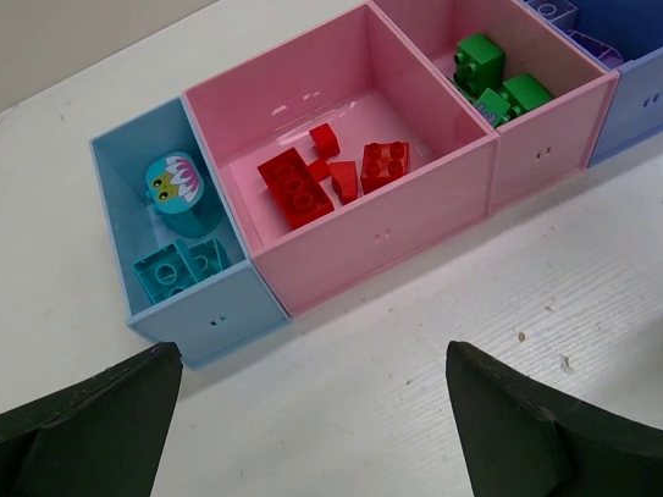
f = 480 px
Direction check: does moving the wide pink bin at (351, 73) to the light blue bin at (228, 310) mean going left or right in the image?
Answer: left
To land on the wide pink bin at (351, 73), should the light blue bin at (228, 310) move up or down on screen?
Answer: up
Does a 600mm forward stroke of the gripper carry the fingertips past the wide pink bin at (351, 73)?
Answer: Yes
